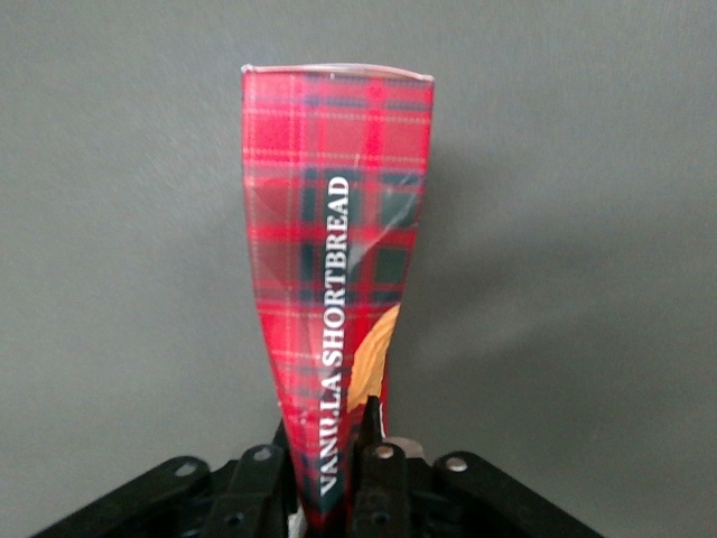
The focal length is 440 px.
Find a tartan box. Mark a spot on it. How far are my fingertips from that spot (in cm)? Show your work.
Where the fingertips would meet: pixel (329, 414), depth: about 16.3 cm
Tartan box: pixel (336, 247), depth: about 9.9 cm
Ahead = object depth - fingertip depth = 9.9 - 16.3 = -6.4 cm
Right of the fingertips: about 0.6 cm
Down from the fingertips: about -5.9 cm
Distance = sqrt(ahead^2 + right^2 + down^2) = sqrt((-6.4)^2 + 0.6^2 + (-5.9)^2) = 8.7 cm
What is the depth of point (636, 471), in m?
0.223
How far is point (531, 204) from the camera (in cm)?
19.9
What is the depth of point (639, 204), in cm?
19.8
